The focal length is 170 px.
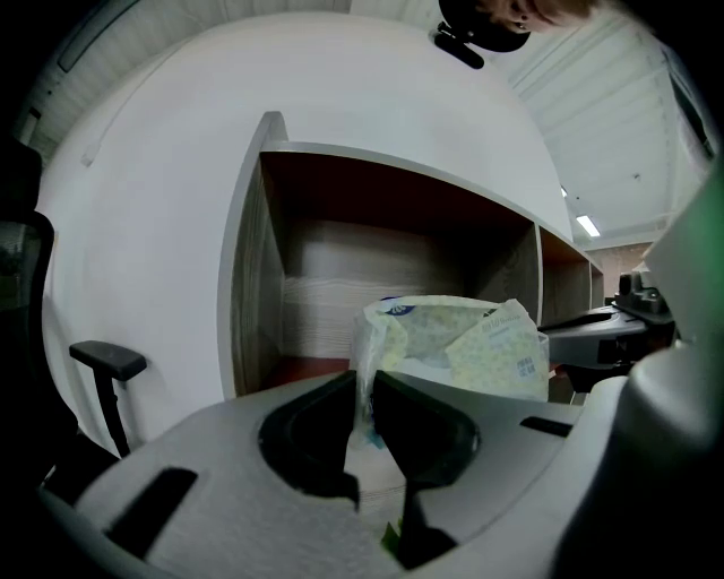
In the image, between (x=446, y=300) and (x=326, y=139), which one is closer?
(x=446, y=300)

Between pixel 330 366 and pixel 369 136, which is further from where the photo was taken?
pixel 369 136

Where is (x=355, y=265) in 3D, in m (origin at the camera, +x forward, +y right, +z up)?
(0.248, -0.010, 0.036)

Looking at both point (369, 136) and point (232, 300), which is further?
point (369, 136)

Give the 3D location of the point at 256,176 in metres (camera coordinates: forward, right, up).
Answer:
(0.103, -0.080, 0.085)

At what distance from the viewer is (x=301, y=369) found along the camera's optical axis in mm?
199

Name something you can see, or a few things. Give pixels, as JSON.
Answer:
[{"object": "pack", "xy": [464, 346]}]

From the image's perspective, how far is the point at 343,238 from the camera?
9.59 inches

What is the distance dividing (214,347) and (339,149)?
0.976ft

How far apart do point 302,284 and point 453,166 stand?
373 mm

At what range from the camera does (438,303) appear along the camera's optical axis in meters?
0.124

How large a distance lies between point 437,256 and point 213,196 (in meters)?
0.385

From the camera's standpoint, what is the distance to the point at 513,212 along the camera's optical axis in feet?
0.472

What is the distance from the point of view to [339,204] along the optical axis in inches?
7.38

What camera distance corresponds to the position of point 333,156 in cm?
10.7

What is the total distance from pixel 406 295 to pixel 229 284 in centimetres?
22.9

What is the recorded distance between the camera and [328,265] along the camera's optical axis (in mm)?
240

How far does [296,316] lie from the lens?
23.0 centimetres
